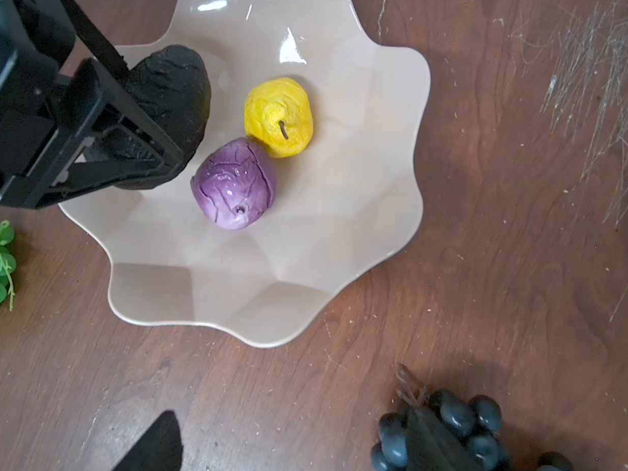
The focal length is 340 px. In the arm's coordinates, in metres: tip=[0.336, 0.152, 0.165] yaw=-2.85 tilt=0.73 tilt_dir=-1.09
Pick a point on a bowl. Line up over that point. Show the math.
Bowl: at (250, 282)
Going straight down, the gripper lands at: (326, 365)
Gap right in the picture ≈ -0.049 m
Gap up in the picture ≈ 0.053 m
Picture right, in the arm's axes = (cos(yaw), sin(yaw)) = (cos(-2.85), sin(-2.85)) = (-0.958, -0.287)
Picture up, in the arm's axes = (-sin(yaw), cos(yaw)) = (0.287, -0.958)
Move = gap right · picture right + gap up · picture up = -0.049 · (-0.958, -0.287) + 0.053 · (0.287, -0.958) = (0.062, -0.037) m
Goal = tip + move = (0.336, 0.152) + (0.062, -0.037) = (0.398, 0.115) m
Length of the move = √(0.062² + (-0.037)²) = 0.072 m
Lined up before the move (within 0.02 m)? 0.072 ≥ 0.02, so no
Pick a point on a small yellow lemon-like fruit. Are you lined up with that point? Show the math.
Small yellow lemon-like fruit: at (278, 104)
Going straight down, the gripper lands at: (326, 365)
Gap right in the picture ≈ -0.025 m
Gap up in the picture ≈ 0.164 m
Picture right, in the arm's axes = (cos(yaw), sin(yaw)) = (cos(-2.85), sin(-2.85)) = (-0.958, -0.287)
Picture up, in the arm's axes = (-sin(yaw), cos(yaw)) = (0.287, -0.958)
Move = gap right · picture right + gap up · picture up = -0.025 · (-0.958, -0.287) + 0.164 · (0.287, -0.958) = (0.071, -0.150) m
Goal = tip + move = (0.336, 0.152) + (0.071, -0.150) = (0.407, 0.002) m
Length of the move = √(0.071² + (-0.150)²) = 0.166 m
Lined up (within 0.02 m)? 0.166 ≥ 0.02, so no
